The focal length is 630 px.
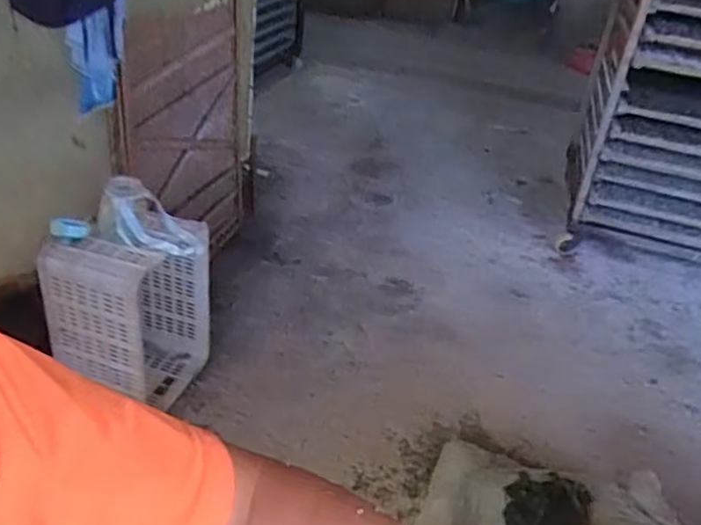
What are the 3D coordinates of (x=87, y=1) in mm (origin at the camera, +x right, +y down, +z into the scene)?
(-535, -531, 1271)

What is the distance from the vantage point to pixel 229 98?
2.051 metres

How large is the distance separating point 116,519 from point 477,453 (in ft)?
5.235

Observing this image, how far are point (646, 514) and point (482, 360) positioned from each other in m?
0.787

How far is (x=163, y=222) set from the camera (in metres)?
1.557

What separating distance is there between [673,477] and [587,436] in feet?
0.864

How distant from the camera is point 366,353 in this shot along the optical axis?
2.128 m

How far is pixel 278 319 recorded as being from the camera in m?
2.160

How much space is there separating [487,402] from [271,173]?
1390mm

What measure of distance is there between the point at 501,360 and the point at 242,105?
126.2cm

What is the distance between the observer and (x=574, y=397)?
209.8cm

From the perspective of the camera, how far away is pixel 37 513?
0.238 m

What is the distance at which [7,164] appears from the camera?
1.300 meters

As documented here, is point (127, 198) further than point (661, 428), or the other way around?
point (661, 428)

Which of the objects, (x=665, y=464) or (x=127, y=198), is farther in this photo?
(x=665, y=464)

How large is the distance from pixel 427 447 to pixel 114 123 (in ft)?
4.048

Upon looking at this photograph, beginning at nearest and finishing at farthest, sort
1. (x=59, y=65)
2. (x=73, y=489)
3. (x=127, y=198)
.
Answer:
(x=73, y=489)
(x=59, y=65)
(x=127, y=198)

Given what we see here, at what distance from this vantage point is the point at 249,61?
7.134ft

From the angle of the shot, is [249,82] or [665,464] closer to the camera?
[665,464]

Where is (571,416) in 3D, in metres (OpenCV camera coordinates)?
(0.699, 0.487, 2.028)

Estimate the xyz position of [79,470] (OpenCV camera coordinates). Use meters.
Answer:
(-0.107, 0.082, 0.250)

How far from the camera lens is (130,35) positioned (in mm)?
1534

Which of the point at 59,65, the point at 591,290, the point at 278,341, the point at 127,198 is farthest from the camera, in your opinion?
the point at 591,290
